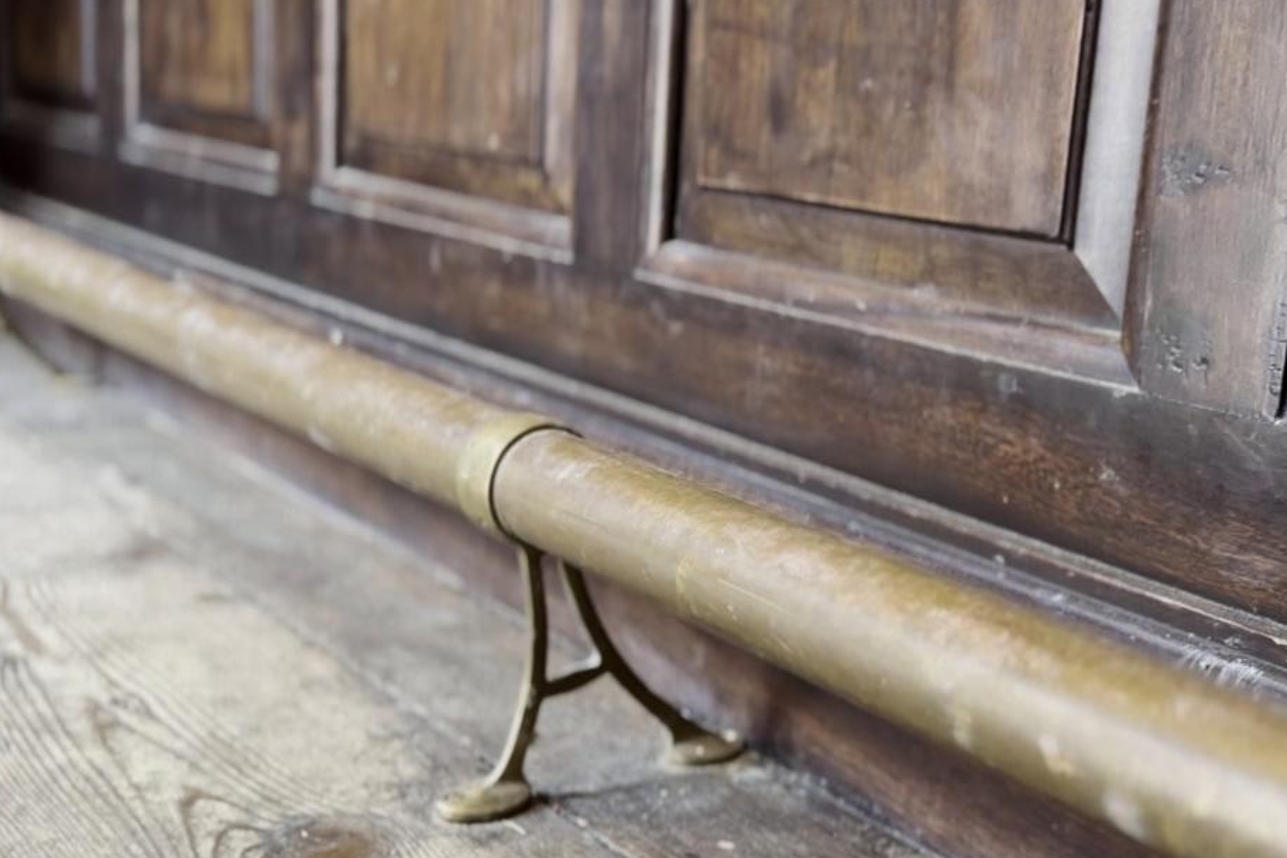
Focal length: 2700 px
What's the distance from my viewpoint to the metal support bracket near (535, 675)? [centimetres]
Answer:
118 cm.
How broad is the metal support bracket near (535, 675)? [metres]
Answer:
0.11 m.
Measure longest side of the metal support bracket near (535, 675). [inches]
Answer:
6 in.
